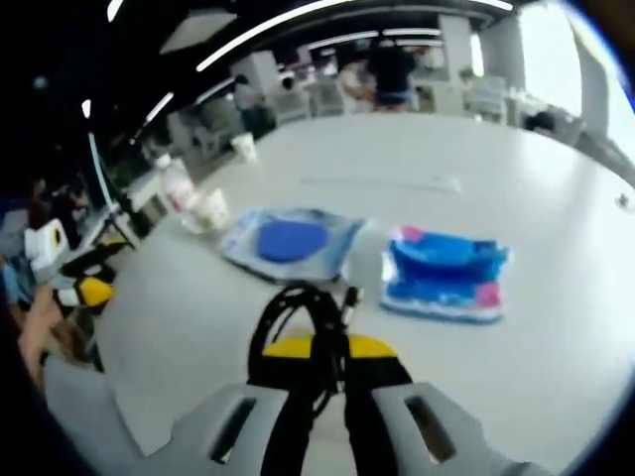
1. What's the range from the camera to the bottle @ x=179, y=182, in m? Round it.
Depth: 0.32 m.
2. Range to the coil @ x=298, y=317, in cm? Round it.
21 cm, roughly.
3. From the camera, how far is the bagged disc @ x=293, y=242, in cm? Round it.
27 cm.
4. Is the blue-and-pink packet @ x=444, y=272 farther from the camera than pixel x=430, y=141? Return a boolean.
false
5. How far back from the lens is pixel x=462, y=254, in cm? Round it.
Maybe 20 cm.
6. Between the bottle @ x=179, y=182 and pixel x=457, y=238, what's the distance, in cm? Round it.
~46 cm
